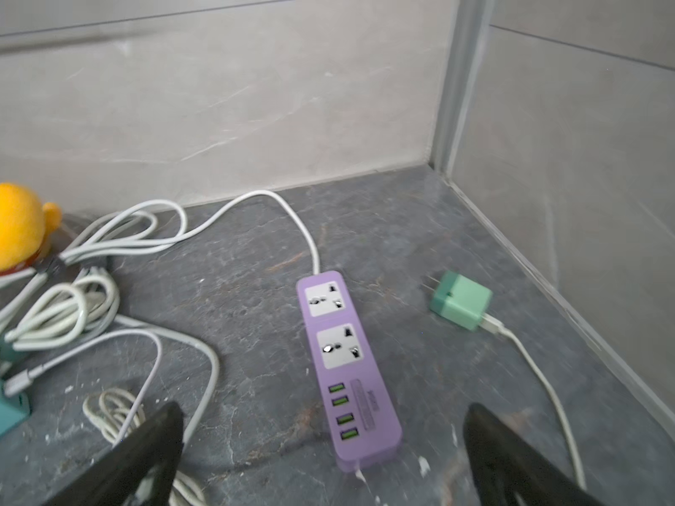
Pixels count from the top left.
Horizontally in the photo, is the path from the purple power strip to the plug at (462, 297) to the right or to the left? right
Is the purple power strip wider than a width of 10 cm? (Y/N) N
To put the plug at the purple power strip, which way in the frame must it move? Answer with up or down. down
